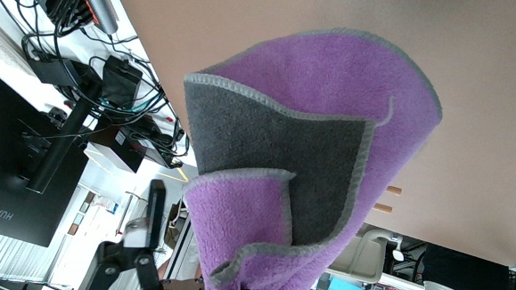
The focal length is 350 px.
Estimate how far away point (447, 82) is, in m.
0.484
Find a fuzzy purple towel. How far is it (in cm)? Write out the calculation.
Location: (307, 123)
Edge pixels: (199, 250), (362, 32)
Size in pixels = √((362 - 199)² + (250 - 32)²) = 272 px
Real size ≈ 13.5 cm
Depth = focal length × real size / size in pixels = 350 × 13.5 / 272 = 17.4 cm
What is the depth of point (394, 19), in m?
0.422
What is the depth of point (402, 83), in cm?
17.3
